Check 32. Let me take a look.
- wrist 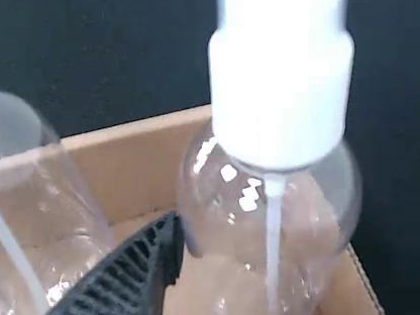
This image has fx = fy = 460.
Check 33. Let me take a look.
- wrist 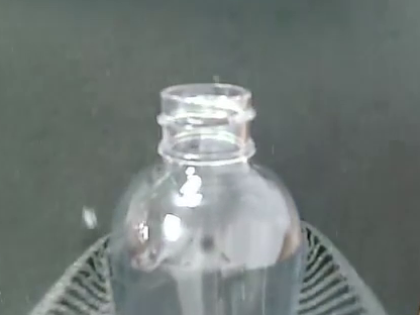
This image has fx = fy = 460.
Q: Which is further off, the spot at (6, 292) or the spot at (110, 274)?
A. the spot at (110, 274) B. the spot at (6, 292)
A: B. the spot at (6, 292)
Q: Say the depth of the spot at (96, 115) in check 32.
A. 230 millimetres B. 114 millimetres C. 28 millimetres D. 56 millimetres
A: A. 230 millimetres
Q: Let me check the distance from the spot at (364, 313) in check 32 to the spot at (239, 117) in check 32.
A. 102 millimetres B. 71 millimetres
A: B. 71 millimetres
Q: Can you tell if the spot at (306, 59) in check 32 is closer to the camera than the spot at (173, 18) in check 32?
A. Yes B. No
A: A. Yes
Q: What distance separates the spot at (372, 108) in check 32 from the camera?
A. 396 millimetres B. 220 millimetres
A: B. 220 millimetres
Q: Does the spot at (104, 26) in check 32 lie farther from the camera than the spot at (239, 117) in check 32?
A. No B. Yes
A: B. Yes
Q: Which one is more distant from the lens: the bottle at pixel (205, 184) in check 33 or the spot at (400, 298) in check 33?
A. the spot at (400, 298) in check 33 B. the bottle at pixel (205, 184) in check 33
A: A. the spot at (400, 298) in check 33
